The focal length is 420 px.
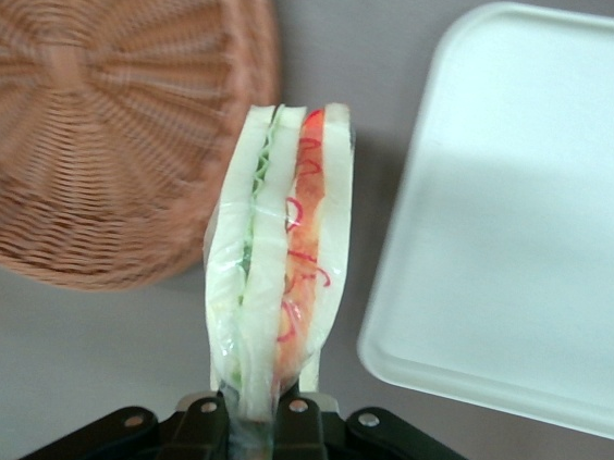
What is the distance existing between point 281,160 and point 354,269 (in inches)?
6.60

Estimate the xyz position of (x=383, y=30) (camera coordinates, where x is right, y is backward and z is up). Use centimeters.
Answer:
(4.6, -25.4, 11.9)

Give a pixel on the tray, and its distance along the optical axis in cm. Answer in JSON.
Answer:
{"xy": [525, 211], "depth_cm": 27.7}

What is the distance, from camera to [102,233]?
1.030ft

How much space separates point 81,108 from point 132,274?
0.121 metres

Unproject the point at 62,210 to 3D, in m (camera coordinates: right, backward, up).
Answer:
(-0.188, -0.320, 0.015)

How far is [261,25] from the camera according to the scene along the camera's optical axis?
21.1 cm

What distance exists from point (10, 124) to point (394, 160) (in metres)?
0.275

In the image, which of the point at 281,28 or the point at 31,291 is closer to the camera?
the point at 281,28

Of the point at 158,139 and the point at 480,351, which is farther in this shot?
the point at 480,351

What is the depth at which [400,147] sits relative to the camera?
276 millimetres

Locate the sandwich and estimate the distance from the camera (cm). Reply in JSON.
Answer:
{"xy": [279, 256], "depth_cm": 13.7}

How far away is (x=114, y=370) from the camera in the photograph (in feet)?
1.277

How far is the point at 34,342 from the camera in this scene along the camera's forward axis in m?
0.393

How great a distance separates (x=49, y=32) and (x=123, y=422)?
27.4 cm

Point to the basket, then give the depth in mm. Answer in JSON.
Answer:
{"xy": [87, 123], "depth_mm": 292}

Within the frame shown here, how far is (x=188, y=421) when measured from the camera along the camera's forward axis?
109mm

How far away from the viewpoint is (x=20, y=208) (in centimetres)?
31.5

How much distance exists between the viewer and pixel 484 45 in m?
0.247

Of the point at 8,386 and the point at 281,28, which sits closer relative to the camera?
the point at 281,28
